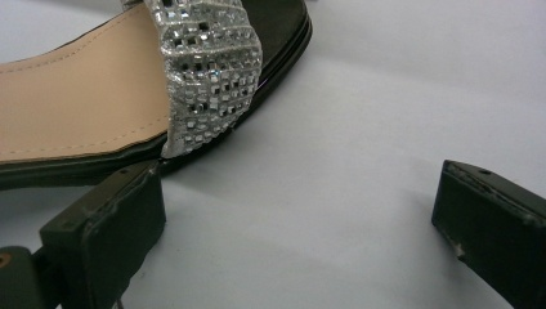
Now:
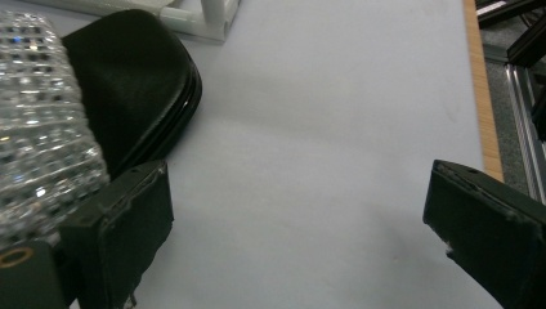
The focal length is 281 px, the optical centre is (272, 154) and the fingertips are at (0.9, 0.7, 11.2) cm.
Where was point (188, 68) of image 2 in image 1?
[303, 7]
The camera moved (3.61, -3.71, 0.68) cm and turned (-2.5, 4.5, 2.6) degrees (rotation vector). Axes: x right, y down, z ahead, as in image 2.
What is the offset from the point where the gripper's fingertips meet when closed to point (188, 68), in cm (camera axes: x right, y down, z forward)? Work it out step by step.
In image 1: (303, 7)
Lens distortion: small
Without the rotation = (303, 7) rotated by (2.5, -4.5, -2.6) degrees = (274, -9)
Parallax in x = 274 - 188 = 86 px
Pixels from centre = 274 - 272 = 2 px
Depth = (focal length · move right - pixels from centre · move ahead) / parallax = (281 · 3.61 - 2 · 0.68) / 86 = (1014.41 - 1.36) / 86 = 1013.05 / 86 = 11.8 cm
Right of the camera = (x - centre x) · depth / focal length = (188 - 272) · 11.8 / 281 = -3.5 cm
Down from the camera = (y - centre y) · depth / focal length = (68 - 154) · 11.8 / 281 = -3.6 cm
From the fingertips = (right, down, depth) - fingertips = (-3.5, -3.6, 11.8) - (0.9, 0.7, 11.2) = (-4.4, -4.3, 0.6) cm
Would closing now pinch that exact spot? no
